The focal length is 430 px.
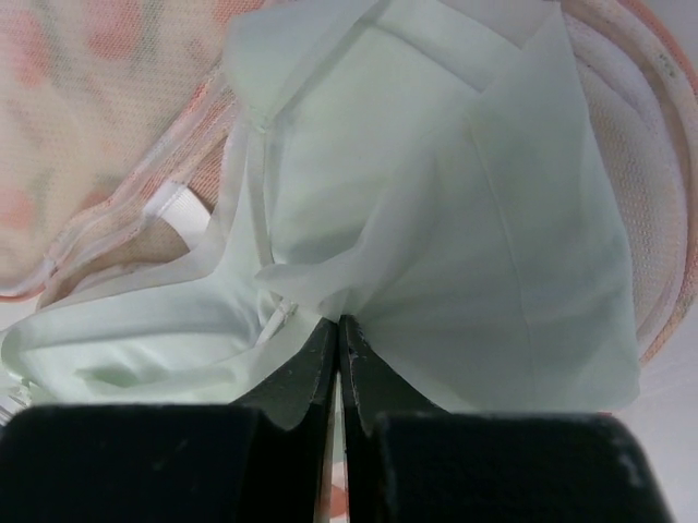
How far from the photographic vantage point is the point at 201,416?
0.110ft

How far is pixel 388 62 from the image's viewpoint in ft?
0.414

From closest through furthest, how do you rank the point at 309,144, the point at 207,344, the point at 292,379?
the point at 292,379
the point at 309,144
the point at 207,344

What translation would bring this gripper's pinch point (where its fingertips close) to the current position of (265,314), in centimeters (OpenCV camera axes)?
(-2.8, -0.1, 1.6)

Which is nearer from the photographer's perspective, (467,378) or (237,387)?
(467,378)

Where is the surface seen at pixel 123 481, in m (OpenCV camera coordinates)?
(-0.016, 0.016, 0.030)

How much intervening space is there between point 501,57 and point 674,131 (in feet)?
0.170

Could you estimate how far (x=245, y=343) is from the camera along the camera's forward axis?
169mm

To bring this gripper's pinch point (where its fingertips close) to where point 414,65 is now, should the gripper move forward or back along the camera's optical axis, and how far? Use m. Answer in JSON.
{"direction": "back", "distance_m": 0.024}

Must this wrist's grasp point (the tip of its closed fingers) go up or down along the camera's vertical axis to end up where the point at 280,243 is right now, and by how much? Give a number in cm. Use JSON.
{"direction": "up", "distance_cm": 2.8}

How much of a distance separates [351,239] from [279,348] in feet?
0.174

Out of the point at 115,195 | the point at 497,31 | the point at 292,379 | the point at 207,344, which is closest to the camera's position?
the point at 292,379

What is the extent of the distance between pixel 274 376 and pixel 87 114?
0.156 meters

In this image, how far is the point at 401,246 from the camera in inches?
5.50

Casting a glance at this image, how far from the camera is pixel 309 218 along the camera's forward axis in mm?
147

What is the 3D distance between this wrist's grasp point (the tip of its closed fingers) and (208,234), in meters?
0.068

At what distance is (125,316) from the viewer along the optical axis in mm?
178

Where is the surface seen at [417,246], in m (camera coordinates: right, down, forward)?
(0.022, -0.006, 0.140)

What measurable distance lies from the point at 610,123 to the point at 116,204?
19.8 cm

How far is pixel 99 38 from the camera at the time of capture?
0.528 ft

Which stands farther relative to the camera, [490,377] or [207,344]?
[207,344]

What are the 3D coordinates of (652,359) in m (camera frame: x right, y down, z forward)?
(0.115, 0.035, 0.159)

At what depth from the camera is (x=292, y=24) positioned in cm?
12.5

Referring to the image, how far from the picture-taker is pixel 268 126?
0.460 ft

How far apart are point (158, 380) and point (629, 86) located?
19.7 cm

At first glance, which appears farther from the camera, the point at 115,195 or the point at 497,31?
the point at 115,195

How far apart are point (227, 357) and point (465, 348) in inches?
3.65
